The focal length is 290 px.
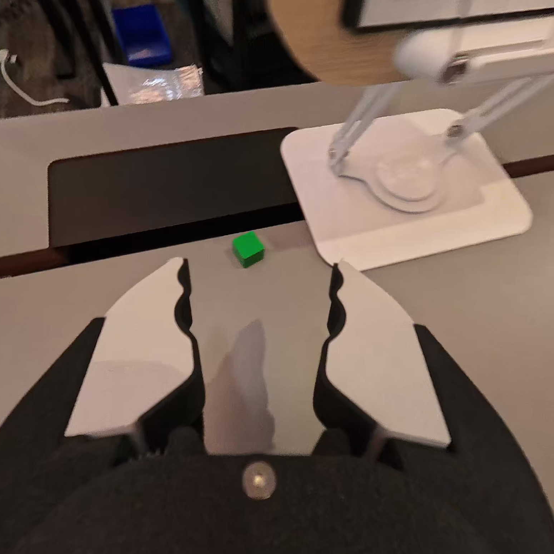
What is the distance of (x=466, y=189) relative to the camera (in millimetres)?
307

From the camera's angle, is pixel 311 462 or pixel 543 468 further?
pixel 543 468

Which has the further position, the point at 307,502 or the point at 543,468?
the point at 543,468

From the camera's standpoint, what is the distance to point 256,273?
0.816 feet

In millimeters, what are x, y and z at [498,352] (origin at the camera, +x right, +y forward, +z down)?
(183, 248, 63)

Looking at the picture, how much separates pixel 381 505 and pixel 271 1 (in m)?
0.145

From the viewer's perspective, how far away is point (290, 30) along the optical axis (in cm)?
11.1

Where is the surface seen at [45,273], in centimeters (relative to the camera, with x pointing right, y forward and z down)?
(-19.1, 22.5, -0.2)

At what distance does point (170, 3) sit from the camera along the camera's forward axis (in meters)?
1.552

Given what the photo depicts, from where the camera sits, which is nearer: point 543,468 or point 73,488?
point 73,488

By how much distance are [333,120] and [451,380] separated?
32.2 centimetres

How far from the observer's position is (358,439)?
0.223 ft

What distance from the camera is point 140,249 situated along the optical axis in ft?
0.818

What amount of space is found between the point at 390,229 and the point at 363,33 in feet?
0.599

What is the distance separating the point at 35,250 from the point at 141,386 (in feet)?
0.799

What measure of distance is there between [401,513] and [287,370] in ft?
0.589

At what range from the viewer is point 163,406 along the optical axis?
63 mm

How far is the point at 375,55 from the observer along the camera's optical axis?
12.8 centimetres

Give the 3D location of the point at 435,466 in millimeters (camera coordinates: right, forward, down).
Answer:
(30, 56, 37)

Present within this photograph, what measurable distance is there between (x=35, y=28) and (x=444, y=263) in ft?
6.942

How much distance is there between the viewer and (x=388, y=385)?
7.2cm
